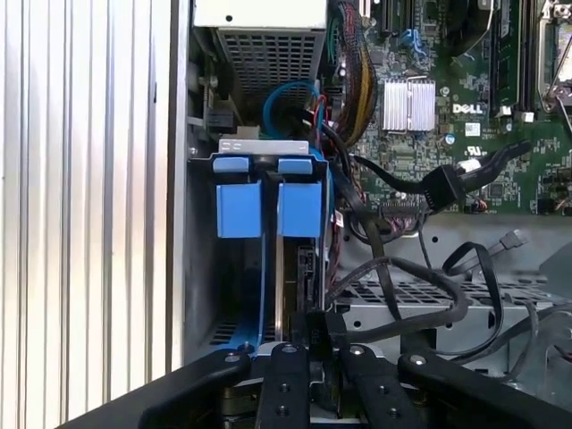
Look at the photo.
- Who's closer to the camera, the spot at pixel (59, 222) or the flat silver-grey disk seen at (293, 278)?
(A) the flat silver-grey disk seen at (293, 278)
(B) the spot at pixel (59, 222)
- A
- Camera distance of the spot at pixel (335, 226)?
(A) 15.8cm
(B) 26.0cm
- B
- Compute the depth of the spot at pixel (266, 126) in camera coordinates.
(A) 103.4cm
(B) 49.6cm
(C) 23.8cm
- C
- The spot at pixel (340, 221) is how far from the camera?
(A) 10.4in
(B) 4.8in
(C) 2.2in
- A
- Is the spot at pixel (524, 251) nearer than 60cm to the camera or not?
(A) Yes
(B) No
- A
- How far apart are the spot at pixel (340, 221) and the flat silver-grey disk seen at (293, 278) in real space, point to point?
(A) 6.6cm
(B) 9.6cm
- B
